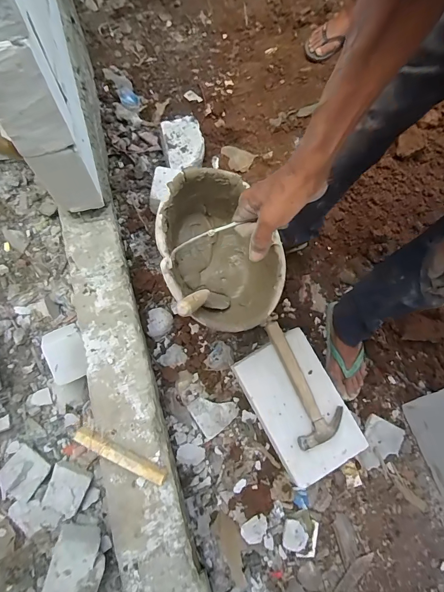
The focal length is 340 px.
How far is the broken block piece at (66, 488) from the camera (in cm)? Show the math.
Opposite edges: (75, 467), (55, 511)
Real size: about 12.9 cm
Apparent size = sqrt((75 - 55)^2 + (511 - 467)^2) = 48 px
Depth = focal length * real size / apparent size = 340 * 12.9 / 48 = 91.4 cm
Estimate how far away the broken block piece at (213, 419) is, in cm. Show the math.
Opposite edges: (197, 426), (235, 402)
Real size: about 11.6 cm
Apparent size = sqrt((235 - 197)^2 + (426 - 402)^2) = 45 px
Depth = focal length * real size / apparent size = 340 * 11.6 / 45 = 87.6 cm
